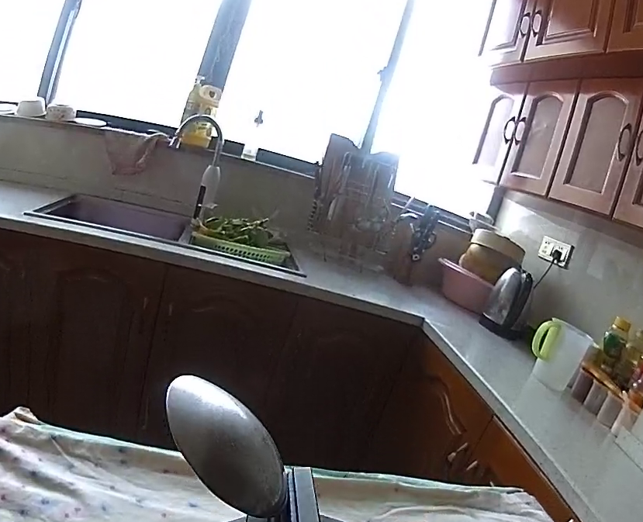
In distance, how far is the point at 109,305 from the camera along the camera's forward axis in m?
1.178

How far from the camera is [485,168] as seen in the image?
1.756m

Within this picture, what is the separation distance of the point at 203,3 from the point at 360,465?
183.3cm

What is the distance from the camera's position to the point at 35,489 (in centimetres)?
36.8

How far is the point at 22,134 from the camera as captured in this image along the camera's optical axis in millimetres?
1509

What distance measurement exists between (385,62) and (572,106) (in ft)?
2.773

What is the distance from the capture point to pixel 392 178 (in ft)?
5.445

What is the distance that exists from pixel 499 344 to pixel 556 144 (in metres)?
0.653

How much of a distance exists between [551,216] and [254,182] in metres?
1.137

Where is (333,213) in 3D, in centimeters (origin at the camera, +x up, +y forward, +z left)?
(16.1, 161.6, -4.0)

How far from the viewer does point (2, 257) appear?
1079 millimetres

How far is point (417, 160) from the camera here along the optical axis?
6.594ft

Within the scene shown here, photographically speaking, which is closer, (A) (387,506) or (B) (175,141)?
(A) (387,506)

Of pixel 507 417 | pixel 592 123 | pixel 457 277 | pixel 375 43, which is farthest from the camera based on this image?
pixel 375 43

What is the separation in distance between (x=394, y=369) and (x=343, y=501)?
0.859 meters

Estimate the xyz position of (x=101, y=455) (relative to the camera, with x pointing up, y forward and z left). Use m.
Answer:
(-0.207, 0.454, 0.241)

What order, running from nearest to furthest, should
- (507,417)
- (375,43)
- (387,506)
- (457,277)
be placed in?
(387,506), (507,417), (457,277), (375,43)

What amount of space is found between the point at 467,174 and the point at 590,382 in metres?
1.046

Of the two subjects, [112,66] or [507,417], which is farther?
[112,66]

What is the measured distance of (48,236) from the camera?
3.594 ft

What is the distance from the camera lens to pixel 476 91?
6.472 feet

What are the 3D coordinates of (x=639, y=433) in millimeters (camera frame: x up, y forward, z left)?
(-333, 843, -720)
